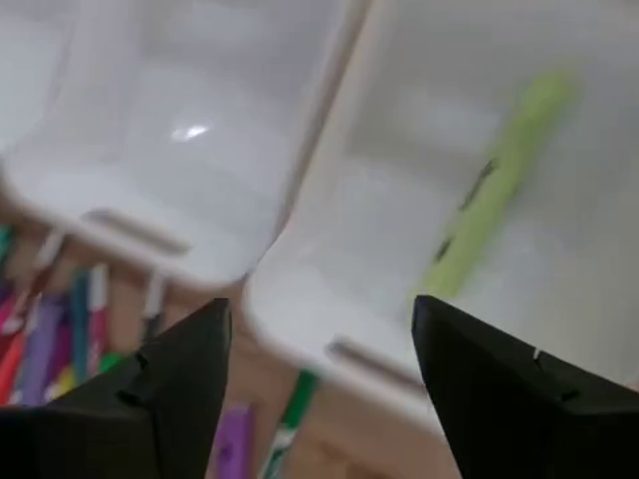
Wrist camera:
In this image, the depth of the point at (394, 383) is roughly 0.184 m.
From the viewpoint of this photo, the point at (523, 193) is 0.224 m away.
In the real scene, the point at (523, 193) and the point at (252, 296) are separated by 0.145 m, point to point.
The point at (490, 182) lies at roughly 0.221 m from the camera.
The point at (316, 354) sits 0.178 m from the camera.
